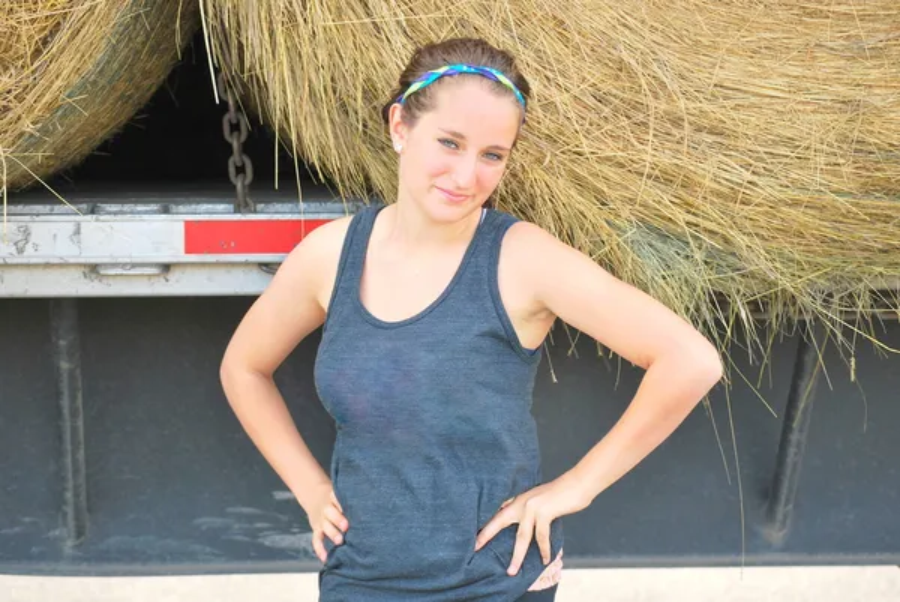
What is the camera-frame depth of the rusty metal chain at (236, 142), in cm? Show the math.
Opposite edges: (223, 74), (241, 213)
Real size parallel to the image plane ≈ 20.1 cm
Size in pixels = sqrt((241 - 223)^2 + (213 - 74)^2) = 140 px
Focal length ≈ 2160 px
Depth = focal length * real size / size in pixels = 2160 * 20.1 / 140 = 310.1 cm
